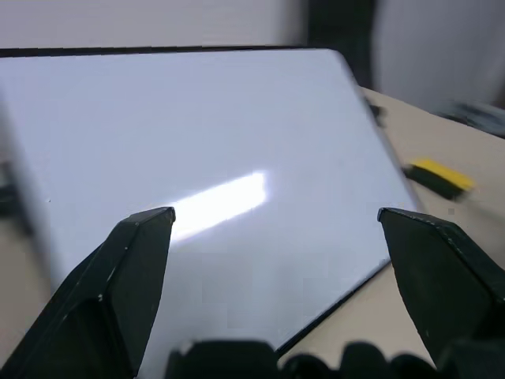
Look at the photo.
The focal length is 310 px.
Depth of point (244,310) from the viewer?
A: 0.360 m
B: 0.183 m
B
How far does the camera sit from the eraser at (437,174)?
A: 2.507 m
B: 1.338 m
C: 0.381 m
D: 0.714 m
C
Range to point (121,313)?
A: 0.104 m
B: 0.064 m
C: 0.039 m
B
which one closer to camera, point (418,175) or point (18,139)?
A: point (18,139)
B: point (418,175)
A
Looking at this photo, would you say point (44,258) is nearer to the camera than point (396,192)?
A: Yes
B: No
A
